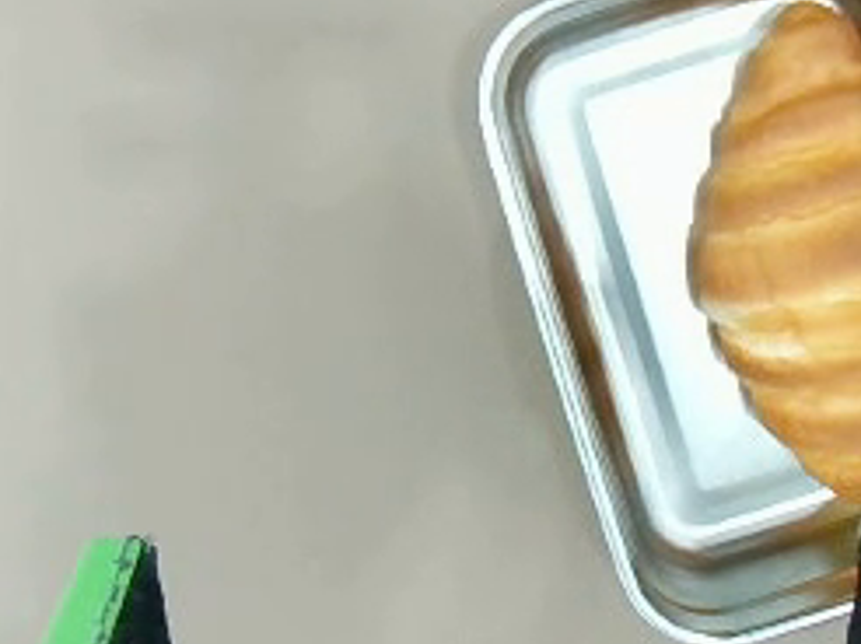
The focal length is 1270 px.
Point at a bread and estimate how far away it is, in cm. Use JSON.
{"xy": [813, 250], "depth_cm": 33.1}
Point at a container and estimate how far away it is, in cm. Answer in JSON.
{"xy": [603, 89], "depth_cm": 36.9}
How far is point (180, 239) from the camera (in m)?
0.386
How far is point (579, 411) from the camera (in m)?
0.331
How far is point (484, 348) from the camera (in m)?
0.384
